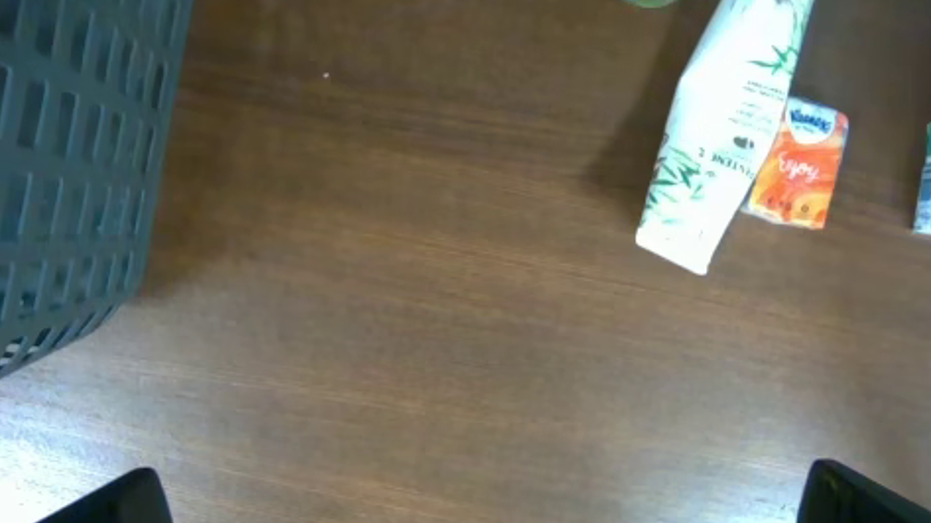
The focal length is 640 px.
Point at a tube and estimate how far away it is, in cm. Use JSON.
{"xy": [739, 73], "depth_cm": 38.6}
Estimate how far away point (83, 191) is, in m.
0.310
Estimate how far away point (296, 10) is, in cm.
40.8
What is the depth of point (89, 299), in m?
0.343
